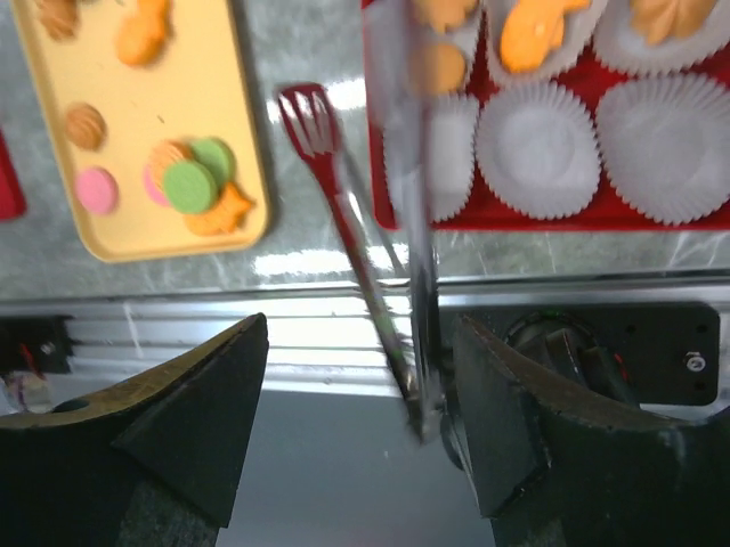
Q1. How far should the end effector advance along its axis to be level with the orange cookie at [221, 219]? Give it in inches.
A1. 7.4

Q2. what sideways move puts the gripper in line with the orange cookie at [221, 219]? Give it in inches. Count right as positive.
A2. -4.8

